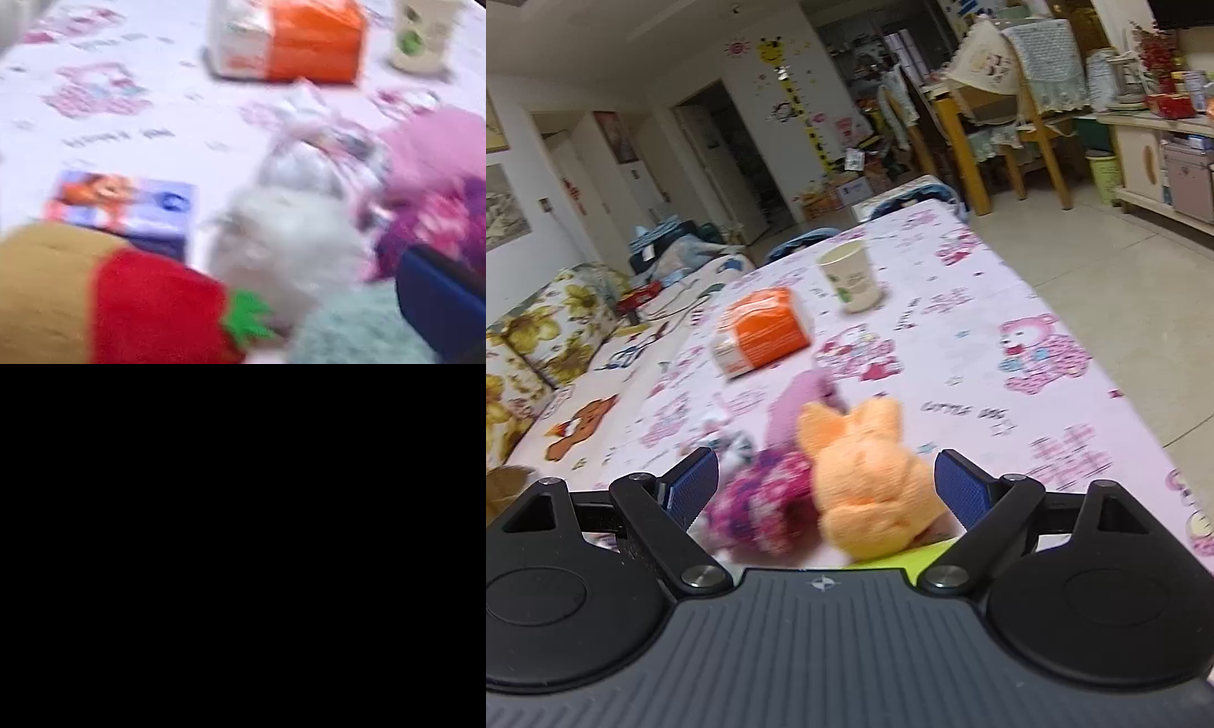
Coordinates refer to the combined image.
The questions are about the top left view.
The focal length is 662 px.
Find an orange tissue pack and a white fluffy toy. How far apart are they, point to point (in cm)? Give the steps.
Orange tissue pack: pixel (287, 29), depth ≈ 49.2 cm
White fluffy toy: pixel (283, 241), depth ≈ 24.1 cm
Offset in the image plane ≈ 11.2 cm
Depth offset = 49.2 - 24.1 = 25.1 cm
Total distance = sqrt(offset in the image plane^2 + depth offset^2) = sqrt(11.2^2 + 25.1^2) = 27.5 cm
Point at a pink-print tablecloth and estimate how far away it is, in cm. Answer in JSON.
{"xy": [138, 7], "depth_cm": 68.2}
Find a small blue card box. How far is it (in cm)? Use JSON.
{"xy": [124, 205], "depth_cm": 29.1}
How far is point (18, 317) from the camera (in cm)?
18.2
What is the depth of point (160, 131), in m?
0.417
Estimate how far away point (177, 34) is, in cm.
60.3
